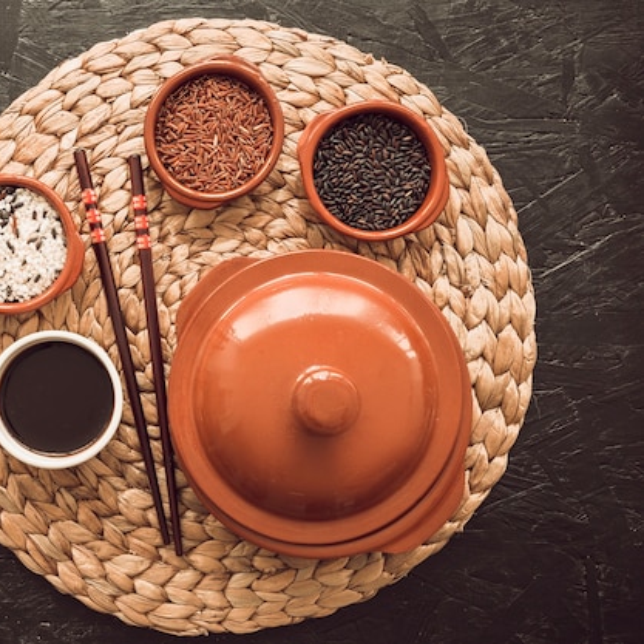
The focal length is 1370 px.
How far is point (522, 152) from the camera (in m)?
0.864
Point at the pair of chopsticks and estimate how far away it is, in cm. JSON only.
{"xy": [152, 335], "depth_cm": 78.1}
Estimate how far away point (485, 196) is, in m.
0.808
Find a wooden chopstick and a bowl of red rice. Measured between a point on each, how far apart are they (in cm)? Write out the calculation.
Wooden chopstick: at (155, 340), depth ≈ 78.1 cm
Bowl of red rice: at (213, 132), depth ≈ 77.3 cm
Gap in the image plane ≈ 12.3 cm
Depth gap = 78.1 - 77.3 = 0.8 cm
Total distance = √(gap in the image plane² + depth gap²) = √(12.3² + 0.8²) = 12.3 cm
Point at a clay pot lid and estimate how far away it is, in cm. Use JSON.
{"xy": [318, 405], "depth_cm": 67.0}
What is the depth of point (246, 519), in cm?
73.5
